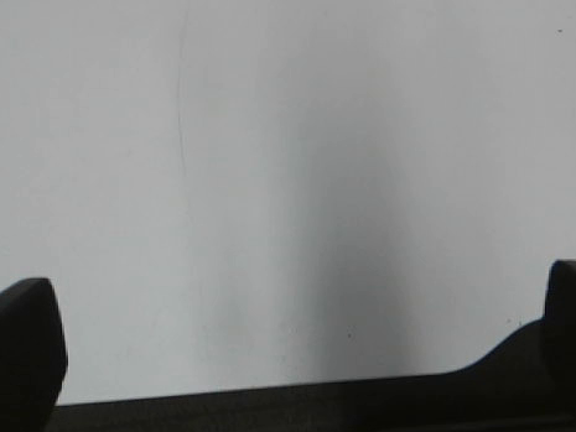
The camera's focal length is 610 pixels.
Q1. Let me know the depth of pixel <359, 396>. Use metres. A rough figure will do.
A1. 0.31 metres

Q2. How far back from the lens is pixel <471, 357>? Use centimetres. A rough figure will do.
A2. 32 centimetres

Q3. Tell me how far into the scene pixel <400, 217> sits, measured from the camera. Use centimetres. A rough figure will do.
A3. 33 centimetres

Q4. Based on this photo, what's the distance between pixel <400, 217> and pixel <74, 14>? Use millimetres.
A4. 211 millimetres

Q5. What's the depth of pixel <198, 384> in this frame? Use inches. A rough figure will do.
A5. 12 inches

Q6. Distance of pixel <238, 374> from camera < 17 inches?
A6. yes

